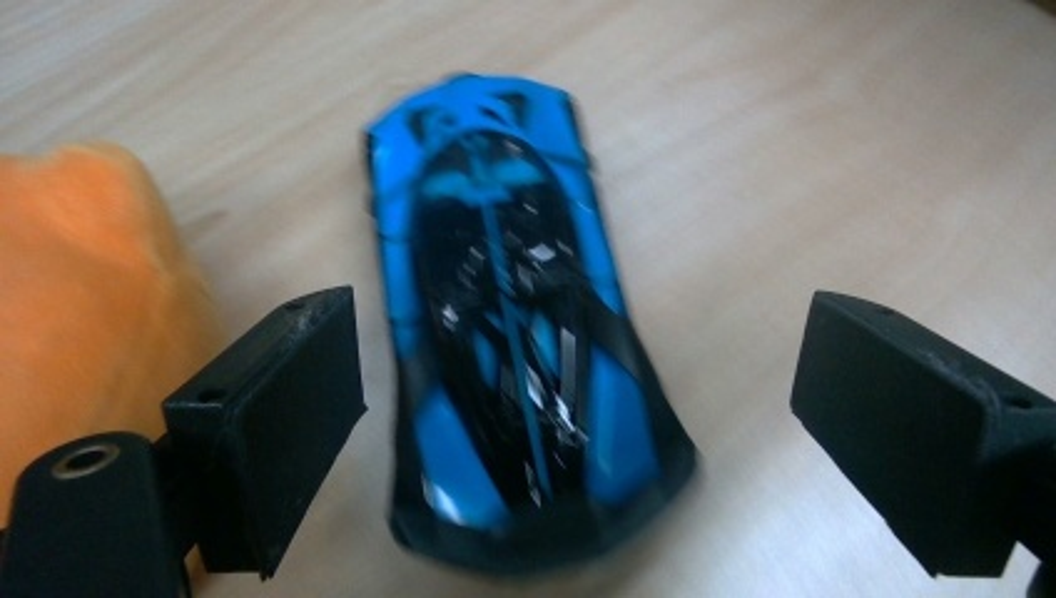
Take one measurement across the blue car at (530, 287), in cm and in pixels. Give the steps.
True span ≈ 13.8 cm
Edge pixels: (516, 79), (549, 566)
Span in pixels = √((549 − 516)² + (566 − 79)²) = 488 px
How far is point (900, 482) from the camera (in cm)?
7.4
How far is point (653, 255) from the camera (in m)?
0.170
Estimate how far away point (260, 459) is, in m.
0.067
